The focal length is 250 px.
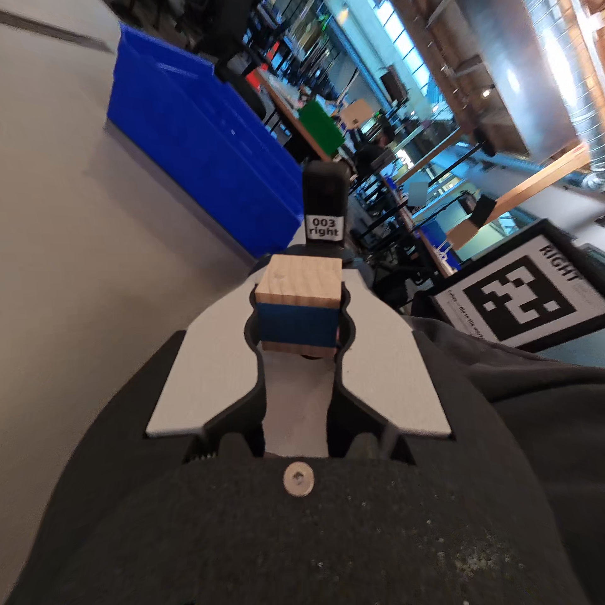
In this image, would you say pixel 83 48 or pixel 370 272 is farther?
pixel 83 48

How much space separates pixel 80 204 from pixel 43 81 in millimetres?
180

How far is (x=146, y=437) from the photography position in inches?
2.35

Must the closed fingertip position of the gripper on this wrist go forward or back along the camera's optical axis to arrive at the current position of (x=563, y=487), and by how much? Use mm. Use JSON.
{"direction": "forward", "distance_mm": 118}

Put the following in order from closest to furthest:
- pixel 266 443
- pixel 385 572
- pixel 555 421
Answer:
pixel 385 572 → pixel 266 443 → pixel 555 421

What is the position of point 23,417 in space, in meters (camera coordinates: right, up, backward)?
(-0.162, -0.066, -0.147)

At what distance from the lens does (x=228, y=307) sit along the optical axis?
10.5cm

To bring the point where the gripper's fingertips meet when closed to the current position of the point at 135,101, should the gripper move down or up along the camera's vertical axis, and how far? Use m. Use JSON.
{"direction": "up", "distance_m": 0.234}

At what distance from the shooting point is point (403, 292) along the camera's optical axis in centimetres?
315.1

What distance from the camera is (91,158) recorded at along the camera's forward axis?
0.279 metres

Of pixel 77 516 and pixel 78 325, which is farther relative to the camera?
pixel 78 325

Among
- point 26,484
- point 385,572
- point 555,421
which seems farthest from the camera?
point 555,421

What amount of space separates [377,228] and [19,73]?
502.7 centimetres

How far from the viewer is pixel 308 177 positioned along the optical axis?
237mm

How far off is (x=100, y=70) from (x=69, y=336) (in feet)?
1.409

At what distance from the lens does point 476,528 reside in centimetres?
4.3

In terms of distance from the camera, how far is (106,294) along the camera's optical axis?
21.6cm

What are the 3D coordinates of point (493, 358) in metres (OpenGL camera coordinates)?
(0.300, -0.088, -0.399)

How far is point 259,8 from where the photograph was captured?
14.020ft

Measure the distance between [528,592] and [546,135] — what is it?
16.352ft

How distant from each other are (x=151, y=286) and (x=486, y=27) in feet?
15.095

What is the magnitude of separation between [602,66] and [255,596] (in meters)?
4.391

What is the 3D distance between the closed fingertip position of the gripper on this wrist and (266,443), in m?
0.187

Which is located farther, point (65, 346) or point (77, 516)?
point (65, 346)

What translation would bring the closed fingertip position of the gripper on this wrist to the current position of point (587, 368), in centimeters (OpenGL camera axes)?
(36.6, -9.4, -18.2)

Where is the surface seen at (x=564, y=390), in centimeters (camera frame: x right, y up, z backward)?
(33.3, -11.3, -32.3)

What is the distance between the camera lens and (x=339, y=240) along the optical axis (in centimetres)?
28.0
